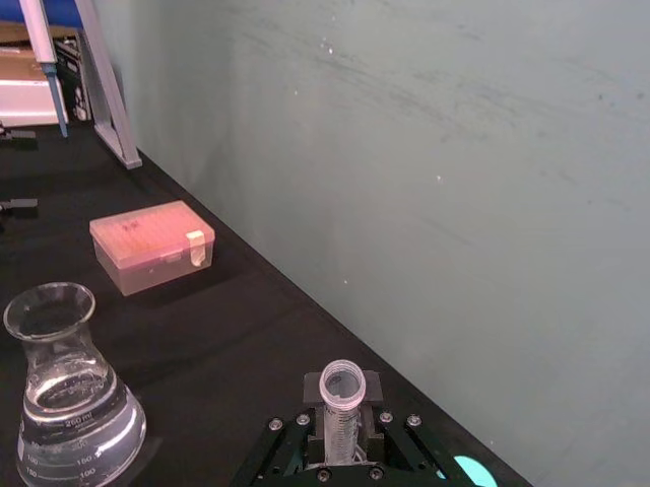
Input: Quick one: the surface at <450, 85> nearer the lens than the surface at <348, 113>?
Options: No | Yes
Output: Yes
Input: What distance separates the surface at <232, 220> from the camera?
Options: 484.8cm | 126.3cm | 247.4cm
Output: 126.3cm
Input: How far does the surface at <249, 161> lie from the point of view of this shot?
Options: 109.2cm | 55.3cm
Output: 109.2cm
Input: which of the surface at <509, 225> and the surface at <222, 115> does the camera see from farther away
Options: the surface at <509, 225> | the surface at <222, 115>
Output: the surface at <222, 115>
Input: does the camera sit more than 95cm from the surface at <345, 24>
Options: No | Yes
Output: No
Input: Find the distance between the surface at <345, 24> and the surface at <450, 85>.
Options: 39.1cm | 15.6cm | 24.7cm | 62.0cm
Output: 24.7cm
